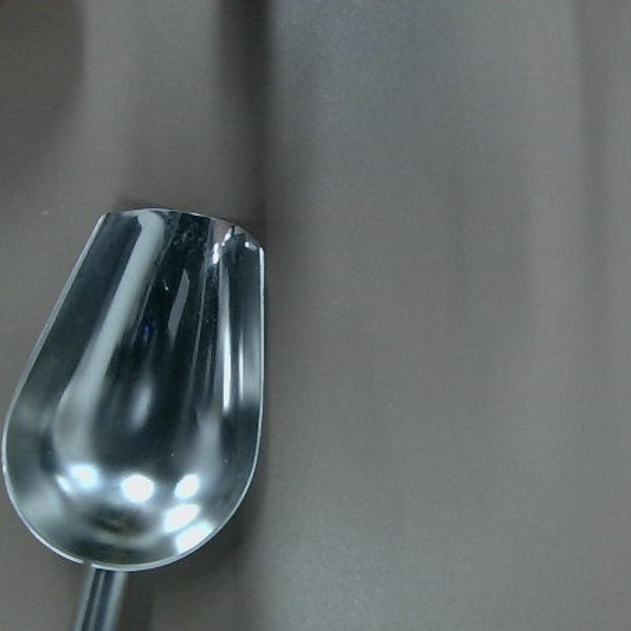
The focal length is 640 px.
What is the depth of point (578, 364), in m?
0.293
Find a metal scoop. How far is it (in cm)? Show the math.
Pixel: (143, 403)
Edges: (3, 429), (259, 448)
Size in the image = sqrt((259 - 3)^2 + (448 - 429)^2) = 257 px
Real size: about 10.0 cm
Depth = focal length * real size / size in the image = 640 * 10.0 / 257 = 24.9 cm
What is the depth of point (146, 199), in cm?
28.8
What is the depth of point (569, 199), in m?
0.292
